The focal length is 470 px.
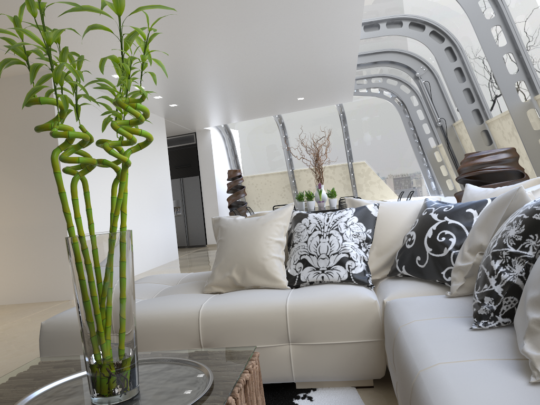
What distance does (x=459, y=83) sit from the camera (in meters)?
6.11

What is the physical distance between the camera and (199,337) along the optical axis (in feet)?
7.90

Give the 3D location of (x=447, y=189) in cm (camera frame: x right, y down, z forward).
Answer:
(346, -26, 909)

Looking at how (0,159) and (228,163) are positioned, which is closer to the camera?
(0,159)

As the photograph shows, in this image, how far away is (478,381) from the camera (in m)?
1.18

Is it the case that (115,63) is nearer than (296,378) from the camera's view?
Yes

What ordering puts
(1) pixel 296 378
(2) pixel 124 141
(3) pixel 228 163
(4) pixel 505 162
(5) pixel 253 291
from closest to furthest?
(2) pixel 124 141
(1) pixel 296 378
(5) pixel 253 291
(4) pixel 505 162
(3) pixel 228 163

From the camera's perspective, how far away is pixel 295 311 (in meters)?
2.35

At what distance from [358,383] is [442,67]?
4972 mm

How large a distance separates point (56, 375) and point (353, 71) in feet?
21.8

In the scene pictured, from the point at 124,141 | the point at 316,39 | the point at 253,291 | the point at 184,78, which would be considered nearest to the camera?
the point at 124,141

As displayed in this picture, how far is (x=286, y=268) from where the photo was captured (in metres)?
2.79

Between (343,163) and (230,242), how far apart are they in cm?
901

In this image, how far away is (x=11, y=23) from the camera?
4427 millimetres

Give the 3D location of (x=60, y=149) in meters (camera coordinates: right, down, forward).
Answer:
(-0.66, -0.17, 1.48)

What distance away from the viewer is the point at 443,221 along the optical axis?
2404mm

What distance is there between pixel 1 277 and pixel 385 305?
5544mm

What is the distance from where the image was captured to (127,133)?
132cm

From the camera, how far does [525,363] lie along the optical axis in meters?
1.28

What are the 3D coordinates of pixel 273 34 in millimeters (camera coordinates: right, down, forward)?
(40, -1942, 5408)

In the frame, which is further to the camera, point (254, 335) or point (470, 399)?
point (254, 335)

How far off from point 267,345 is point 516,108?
145 inches

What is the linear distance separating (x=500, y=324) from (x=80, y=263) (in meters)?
1.36
